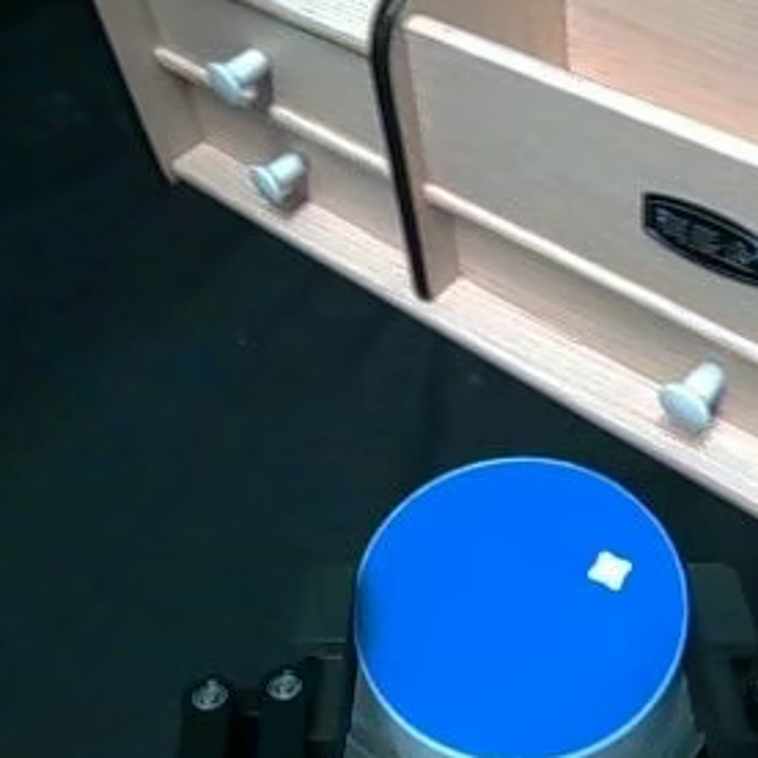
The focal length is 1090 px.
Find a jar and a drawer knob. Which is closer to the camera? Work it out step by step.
Jar: at (520, 622), depth ≈ 15.1 cm
Drawer knob: at (690, 402), depth ≈ 23.0 cm
Depths: 15.1 < 23.0
Answer: jar
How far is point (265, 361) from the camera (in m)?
0.289
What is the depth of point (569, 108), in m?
0.210
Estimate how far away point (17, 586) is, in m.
0.248
